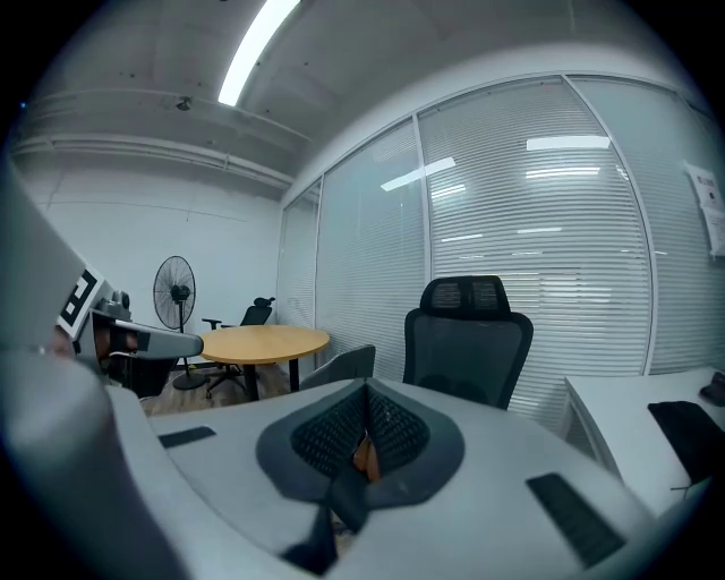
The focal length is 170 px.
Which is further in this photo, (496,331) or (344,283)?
(344,283)

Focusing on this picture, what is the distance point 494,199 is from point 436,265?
1.396ft

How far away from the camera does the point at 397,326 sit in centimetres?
97.3

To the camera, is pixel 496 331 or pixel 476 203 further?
pixel 476 203

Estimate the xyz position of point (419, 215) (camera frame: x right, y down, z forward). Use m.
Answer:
(0.310, -0.431, 0.897)

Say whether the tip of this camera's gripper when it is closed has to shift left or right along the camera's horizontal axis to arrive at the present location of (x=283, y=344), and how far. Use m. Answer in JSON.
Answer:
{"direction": "left", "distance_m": 0.502}

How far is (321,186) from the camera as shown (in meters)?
1.593

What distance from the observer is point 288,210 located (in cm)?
220.2

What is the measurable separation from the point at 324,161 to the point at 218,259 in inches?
70.95

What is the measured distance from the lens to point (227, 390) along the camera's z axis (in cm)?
132.8

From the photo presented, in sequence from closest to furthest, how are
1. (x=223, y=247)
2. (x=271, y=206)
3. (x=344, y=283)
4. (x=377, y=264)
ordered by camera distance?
(x=377, y=264)
(x=344, y=283)
(x=223, y=247)
(x=271, y=206)

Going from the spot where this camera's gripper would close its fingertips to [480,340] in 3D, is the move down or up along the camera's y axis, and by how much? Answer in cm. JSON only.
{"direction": "down", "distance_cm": 13.1}

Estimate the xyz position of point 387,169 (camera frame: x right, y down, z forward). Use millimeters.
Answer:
(163, -865, 1051)

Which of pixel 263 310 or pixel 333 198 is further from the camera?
pixel 263 310

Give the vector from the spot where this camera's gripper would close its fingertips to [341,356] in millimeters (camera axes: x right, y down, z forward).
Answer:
(-91, 218, 584)

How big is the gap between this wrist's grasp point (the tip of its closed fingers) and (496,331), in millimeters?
659

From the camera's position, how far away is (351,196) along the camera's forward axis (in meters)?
1.289

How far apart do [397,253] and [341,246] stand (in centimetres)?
52.7

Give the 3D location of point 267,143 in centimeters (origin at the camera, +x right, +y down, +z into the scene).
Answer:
(-145.3, -223.2, 187.8)

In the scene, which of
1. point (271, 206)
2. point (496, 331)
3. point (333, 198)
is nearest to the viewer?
point (496, 331)

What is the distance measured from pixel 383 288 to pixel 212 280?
2.191 metres

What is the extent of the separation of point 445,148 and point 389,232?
620mm

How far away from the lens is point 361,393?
0.095 m

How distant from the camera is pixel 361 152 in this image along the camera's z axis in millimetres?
1238

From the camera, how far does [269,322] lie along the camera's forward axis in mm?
2211

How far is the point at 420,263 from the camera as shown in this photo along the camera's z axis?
2.929 ft

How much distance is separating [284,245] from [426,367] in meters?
2.235
